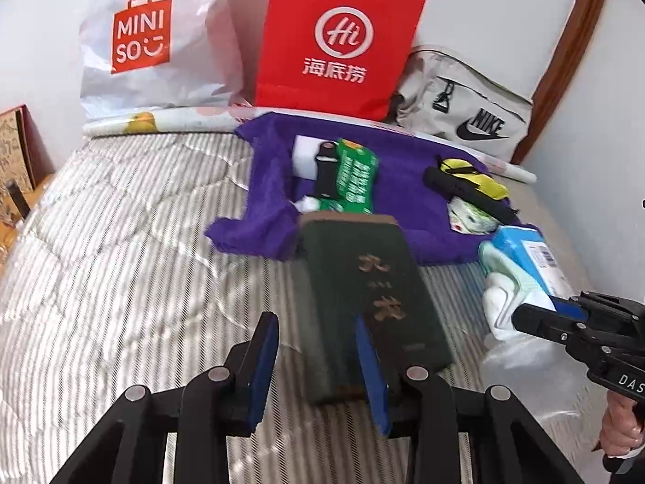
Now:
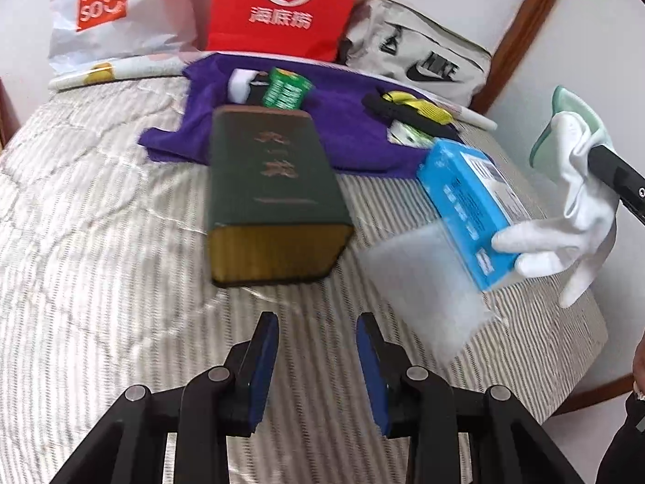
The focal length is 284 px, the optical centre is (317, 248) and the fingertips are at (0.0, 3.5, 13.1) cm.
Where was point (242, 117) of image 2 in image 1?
[334, 228]
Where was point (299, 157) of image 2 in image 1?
[403, 289]
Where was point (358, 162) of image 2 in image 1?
[430, 256]
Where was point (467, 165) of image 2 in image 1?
[528, 254]
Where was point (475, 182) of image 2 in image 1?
[535, 275]
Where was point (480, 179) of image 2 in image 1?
[538, 269]
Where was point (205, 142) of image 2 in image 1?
[285, 242]
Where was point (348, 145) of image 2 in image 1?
[425, 242]
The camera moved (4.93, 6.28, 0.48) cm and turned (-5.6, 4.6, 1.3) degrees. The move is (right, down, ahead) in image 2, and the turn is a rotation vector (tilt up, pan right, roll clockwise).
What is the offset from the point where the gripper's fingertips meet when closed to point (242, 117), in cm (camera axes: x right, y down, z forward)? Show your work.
Same point in image 1: (334, 228)
Lens distortion: too large to triangulate
Depth: about 18.1 cm
Right of the camera: about -5.3 cm
Down from the camera: about -9.3 cm
From the fingertips = (right, down, depth) - fingertips = (-5.3, -9.3, 18.1) - (0.0, 3.5, 13.1) = (-5.3, -12.8, 5.0) cm
Between the fingers? no
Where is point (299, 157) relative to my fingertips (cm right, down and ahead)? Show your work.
Same point in image 1: (403, 289)
Lens distortion: small
With the camera's turn undone = (403, 289) rotated by (5.6, -4.6, -1.3) degrees = (379, 259)
Parallax in y = 259 - 157 = 102 px
Pixels from centre = 259 - 248 = 11 px
Depth = (focal length * move down - pixels from centre * move ahead) / parallax = (284 * 6.28 - 11 * 0.48) / 102 = (1783.52 - 5.28) / 102 = 1778.24 / 102 = 17.4 cm
Right of the camera: about -1.1 cm
Down from the camera: about -5.8 cm
From the fingertips = (right, down, depth) - fingertips = (-1.1, -5.8, 17.4) - (0.0, 3.5, 13.1) = (-1.1, -9.3, 4.3) cm
Between the fingers? no
